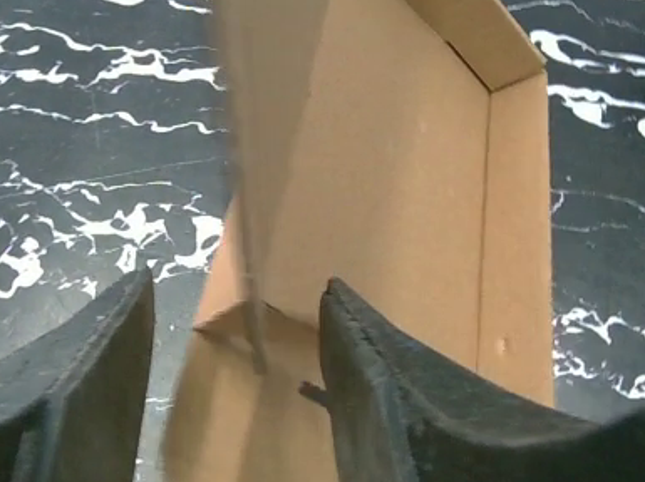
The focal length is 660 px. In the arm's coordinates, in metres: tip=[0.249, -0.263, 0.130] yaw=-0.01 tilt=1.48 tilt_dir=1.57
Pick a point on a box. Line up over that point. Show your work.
Box: pixel (389, 84)
Spot straight below the gripper: (234, 307)
Offset right in the image ≈ 0.053 m
Offset up in the image ≈ 0.107 m
Image right, in the arm's axes = (cos(yaw), sin(yaw)) = (cos(-0.01), sin(-0.01)) = (1.000, -0.010)
Image up, in the arm's axes = (-sin(yaw), cos(yaw)) = (0.010, 1.000)
Move = offset right · image right + offset up · image up = 0.053 · (1.000, -0.010) + 0.107 · (0.010, 1.000) = (0.054, 0.106) m
New position = tip + move = (0.249, -0.263) + (0.054, 0.106) = (0.303, -0.157) m
Distance to move = √(0.054² + 0.106²) = 0.119 m
Already lined up (within 0.02 m)? 0.119 ≥ 0.02, so no
